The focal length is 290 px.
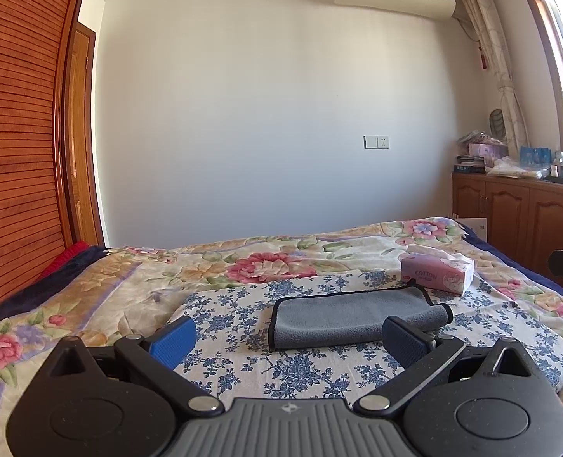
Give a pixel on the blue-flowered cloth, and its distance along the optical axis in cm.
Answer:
(249, 366), 37.2 cm

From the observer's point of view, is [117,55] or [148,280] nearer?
[148,280]

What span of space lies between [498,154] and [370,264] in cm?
146.0

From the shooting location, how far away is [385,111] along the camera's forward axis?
68.88 inches

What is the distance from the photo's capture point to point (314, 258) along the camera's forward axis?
91.7 centimetres

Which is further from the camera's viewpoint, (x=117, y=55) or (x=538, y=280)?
(x=117, y=55)

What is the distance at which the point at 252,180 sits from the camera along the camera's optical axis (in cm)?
183.0

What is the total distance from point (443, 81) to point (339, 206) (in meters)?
1.26

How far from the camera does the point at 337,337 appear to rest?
0.41m

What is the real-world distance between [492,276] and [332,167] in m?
1.34

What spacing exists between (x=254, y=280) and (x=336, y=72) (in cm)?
155.4

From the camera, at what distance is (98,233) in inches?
69.42

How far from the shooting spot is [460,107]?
1.73 m

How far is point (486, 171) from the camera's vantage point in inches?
57.62

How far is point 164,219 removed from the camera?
1.86 meters

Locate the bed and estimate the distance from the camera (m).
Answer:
[93,286], 0.671 m

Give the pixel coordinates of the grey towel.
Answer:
(350, 321)

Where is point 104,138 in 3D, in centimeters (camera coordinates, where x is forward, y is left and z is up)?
(172.3, 126.9, 67.3)

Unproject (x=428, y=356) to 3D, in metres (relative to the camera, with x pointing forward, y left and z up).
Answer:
(0.076, -0.046, -0.040)
